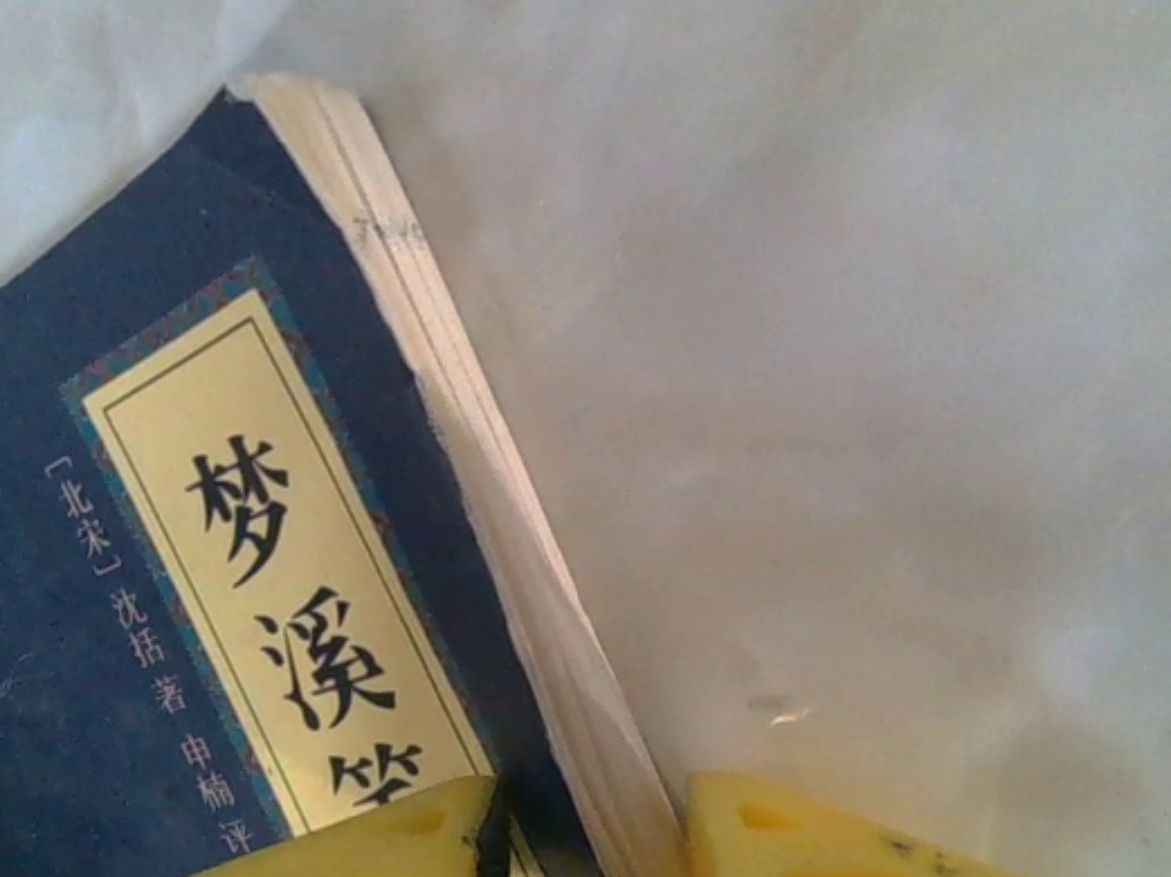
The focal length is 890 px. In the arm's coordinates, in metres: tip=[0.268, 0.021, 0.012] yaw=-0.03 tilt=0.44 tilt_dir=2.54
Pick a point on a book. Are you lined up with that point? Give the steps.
Book: at (221, 585)
Going straight down, the gripper lands at: (595, 818)
Gap right in the picture ≈ -0.043 m
Gap up in the picture ≈ 0.022 m
Picture right, in the arm's axes = (cos(yaw), sin(yaw)) = (cos(-0.03), sin(-0.03)) = (1.000, -0.030)
Picture up, in the arm's axes = (-sin(yaw), cos(yaw)) = (0.030, 1.000)
Move = gap right * picture right + gap up * picture up = -0.043 * (1.000, -0.030) + 0.022 * (0.030, 1.000) = (-0.042, 0.023) m
New position = tip + move = (0.268, 0.021) + (-0.042, 0.023) = (0.226, 0.044) m
Length of the move = sqrt((-0.042)^2 + 0.023^2) = 0.048 m
Lined up (within 0.02 m)? 0.048 >= 0.02, so no
